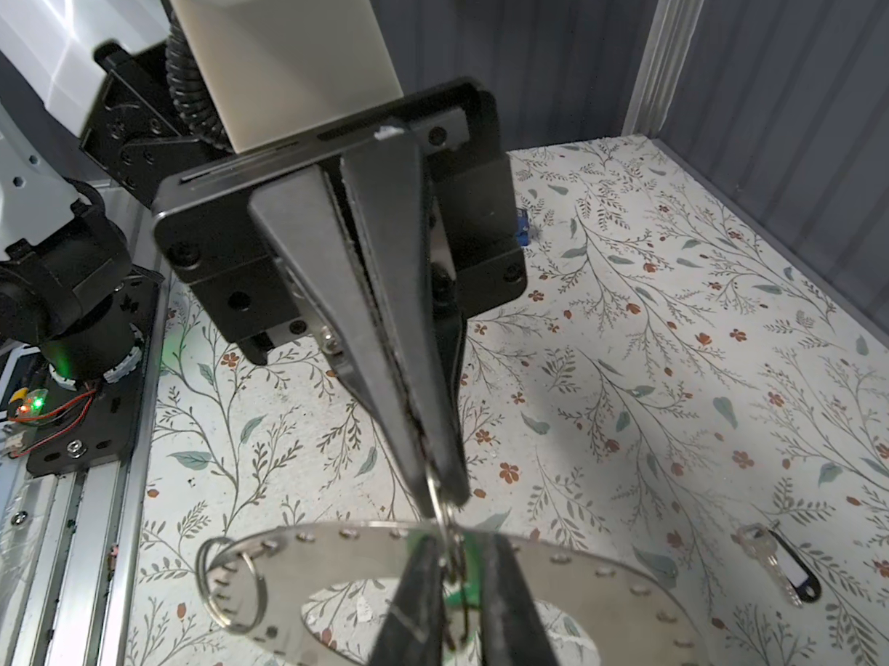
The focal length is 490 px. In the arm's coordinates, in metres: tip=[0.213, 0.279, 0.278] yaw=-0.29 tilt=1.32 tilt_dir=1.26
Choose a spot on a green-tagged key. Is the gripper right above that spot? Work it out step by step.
Green-tagged key: pixel (472, 549)
Where the gripper would land: (458, 561)
Error right in the picture ≈ 0.002 m
Error up in the picture ≈ 0.001 m
Picture right, in the arm's axes = (cos(yaw), sin(yaw)) = (cos(-0.29), sin(-0.29)) = (0.958, -0.286)
Picture up, in the arm's axes = (-sin(yaw), cos(yaw)) = (0.286, 0.958)
Move = error right * picture right + error up * picture up = 0.002 * (0.958, -0.286) + 0.001 * (0.286, 0.958) = (0.002, 0.000) m
Goal = tip + move = (0.213, 0.279) + (0.002, 0.000) = (0.215, 0.279) m
Distance to move = sqrt(0.002^2 + 0.000^2) = 0.002 m
Lined up (within 0.02 m)? 0.002 < 0.02, so yes
